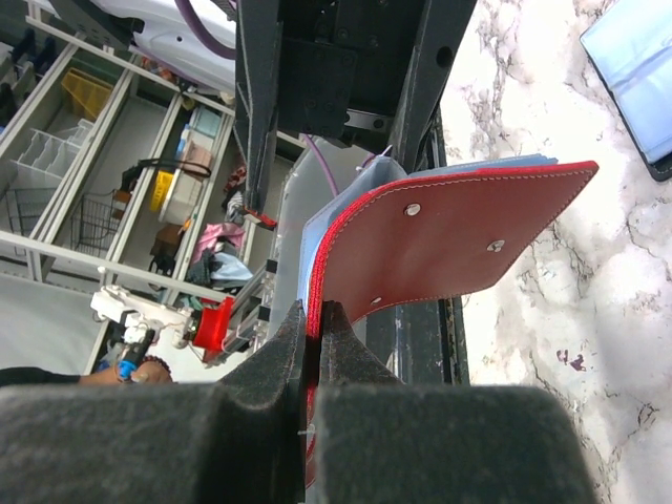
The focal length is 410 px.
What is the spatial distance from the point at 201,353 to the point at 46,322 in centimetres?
166.1

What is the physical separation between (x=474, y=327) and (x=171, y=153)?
2488mm

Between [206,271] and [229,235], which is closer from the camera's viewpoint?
[206,271]

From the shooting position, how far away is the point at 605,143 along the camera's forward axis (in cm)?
28.6

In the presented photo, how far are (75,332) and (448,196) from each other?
2709 mm

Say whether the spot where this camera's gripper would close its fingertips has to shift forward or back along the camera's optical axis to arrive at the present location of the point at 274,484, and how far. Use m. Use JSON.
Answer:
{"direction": "back", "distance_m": 0.089}

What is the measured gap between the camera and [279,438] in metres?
0.053

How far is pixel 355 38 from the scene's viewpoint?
0.193m

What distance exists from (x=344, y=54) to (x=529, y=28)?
301 millimetres

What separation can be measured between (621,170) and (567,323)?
0.107 meters

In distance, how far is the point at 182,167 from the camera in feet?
7.714

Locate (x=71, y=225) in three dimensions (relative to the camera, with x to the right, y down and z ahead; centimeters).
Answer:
(-138.4, -15.4, 210.7)

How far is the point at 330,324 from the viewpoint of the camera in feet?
0.379

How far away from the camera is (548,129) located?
0.338 m

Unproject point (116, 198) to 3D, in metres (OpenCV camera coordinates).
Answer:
(-1.204, -0.302, 2.201)

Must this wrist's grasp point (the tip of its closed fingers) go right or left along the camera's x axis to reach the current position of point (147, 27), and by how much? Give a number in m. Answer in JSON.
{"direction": "left", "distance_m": 0.189}

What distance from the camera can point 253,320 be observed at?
2.879ft

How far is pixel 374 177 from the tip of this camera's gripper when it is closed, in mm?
52

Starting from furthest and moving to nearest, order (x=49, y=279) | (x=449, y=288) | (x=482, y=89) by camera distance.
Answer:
(x=49, y=279)
(x=482, y=89)
(x=449, y=288)

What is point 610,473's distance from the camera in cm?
22.2

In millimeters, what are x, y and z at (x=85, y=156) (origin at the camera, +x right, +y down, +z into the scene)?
(-1317, -509, 2113)

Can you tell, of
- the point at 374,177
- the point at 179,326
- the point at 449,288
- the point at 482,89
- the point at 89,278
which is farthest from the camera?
the point at 89,278

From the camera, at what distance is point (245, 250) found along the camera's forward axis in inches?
91.06

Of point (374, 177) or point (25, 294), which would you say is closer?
point (374, 177)

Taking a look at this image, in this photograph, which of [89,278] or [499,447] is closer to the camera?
[499,447]

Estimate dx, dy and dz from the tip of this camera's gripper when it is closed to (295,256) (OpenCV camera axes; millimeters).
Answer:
(-84, -16, 692)

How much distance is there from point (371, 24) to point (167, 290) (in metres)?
2.179
